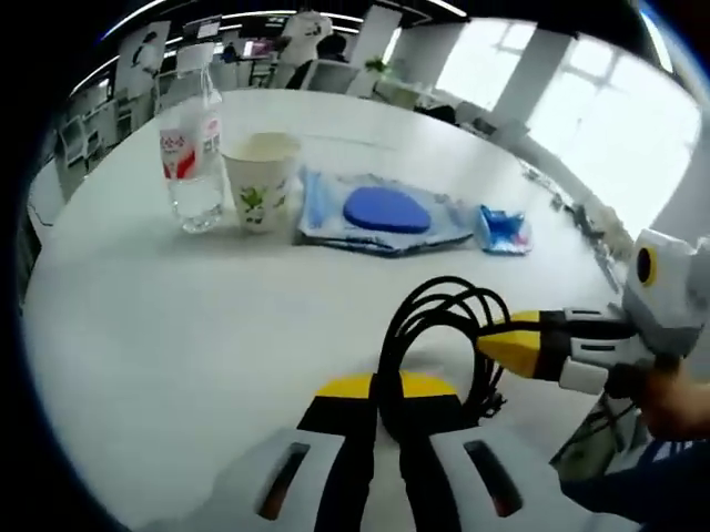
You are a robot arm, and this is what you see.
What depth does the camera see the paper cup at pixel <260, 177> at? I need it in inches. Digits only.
6.2
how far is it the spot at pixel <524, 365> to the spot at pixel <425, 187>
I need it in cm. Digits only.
31.8
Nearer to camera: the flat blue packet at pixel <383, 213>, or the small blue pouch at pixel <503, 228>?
flat blue packet
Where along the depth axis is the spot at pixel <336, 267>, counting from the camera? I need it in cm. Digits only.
20.9
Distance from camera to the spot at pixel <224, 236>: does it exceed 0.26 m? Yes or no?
No.
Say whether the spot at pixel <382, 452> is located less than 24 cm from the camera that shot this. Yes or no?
Yes.
